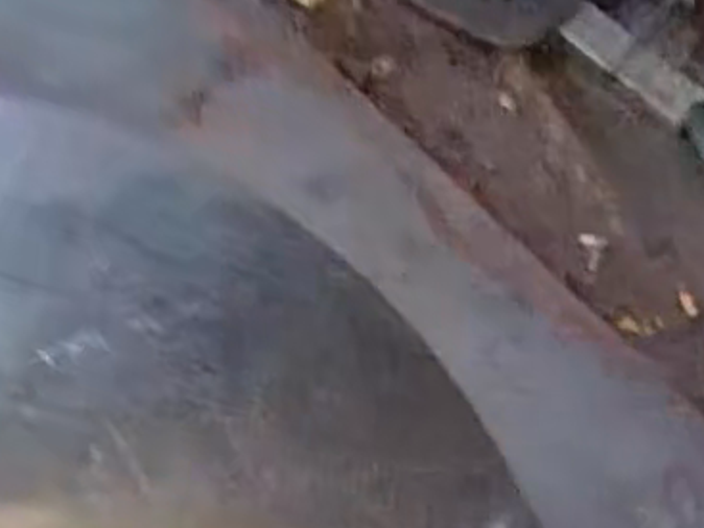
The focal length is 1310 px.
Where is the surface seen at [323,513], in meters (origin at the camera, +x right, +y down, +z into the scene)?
(-0.025, 0.220, 1.169)

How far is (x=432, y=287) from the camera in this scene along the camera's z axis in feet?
4.675

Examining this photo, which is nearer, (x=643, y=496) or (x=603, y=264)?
(x=643, y=496)

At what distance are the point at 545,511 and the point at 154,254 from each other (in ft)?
1.514

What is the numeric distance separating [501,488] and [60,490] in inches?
16.39

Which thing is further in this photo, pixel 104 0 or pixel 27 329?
pixel 104 0

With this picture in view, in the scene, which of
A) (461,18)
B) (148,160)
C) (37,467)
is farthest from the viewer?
(461,18)

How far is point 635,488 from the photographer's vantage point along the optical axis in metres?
1.261

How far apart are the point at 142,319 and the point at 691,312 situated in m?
0.586

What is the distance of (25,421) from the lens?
1075mm

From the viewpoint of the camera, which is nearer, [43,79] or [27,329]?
[27,329]

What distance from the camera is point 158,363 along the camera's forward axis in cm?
116.1

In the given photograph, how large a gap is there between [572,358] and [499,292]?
147 millimetres

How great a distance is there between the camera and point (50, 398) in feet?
3.594

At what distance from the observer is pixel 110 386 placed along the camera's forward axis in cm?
113.0

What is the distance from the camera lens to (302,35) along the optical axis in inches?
59.53

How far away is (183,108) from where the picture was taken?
56.88 inches

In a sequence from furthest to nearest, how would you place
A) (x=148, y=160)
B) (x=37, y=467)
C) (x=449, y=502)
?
(x=148, y=160) → (x=449, y=502) → (x=37, y=467)

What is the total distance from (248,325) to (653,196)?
48.5 cm

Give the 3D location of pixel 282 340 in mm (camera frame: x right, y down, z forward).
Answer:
(-65, 72, 1252)

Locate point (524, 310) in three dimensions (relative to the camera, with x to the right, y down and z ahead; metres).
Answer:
(0.177, 0.047, 1.337)

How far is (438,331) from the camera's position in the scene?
1417mm

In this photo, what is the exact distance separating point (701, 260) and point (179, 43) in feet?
2.022
